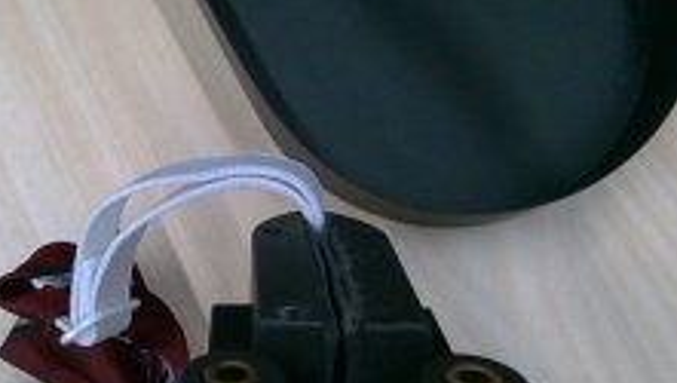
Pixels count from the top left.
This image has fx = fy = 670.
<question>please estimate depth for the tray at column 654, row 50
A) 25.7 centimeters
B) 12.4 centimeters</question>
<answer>A</answer>
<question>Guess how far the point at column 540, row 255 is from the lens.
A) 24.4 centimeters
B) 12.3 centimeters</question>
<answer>A</answer>
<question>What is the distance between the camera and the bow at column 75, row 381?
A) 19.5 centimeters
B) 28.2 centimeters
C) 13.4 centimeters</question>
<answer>A</answer>
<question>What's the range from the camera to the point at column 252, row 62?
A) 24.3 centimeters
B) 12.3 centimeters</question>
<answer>A</answer>
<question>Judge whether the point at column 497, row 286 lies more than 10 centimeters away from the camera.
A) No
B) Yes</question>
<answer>B</answer>
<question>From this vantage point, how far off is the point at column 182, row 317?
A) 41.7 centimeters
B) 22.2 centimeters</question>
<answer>B</answer>
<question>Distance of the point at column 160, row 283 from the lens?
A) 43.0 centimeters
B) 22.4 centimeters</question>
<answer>B</answer>
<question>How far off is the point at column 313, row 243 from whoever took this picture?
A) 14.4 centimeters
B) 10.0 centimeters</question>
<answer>B</answer>
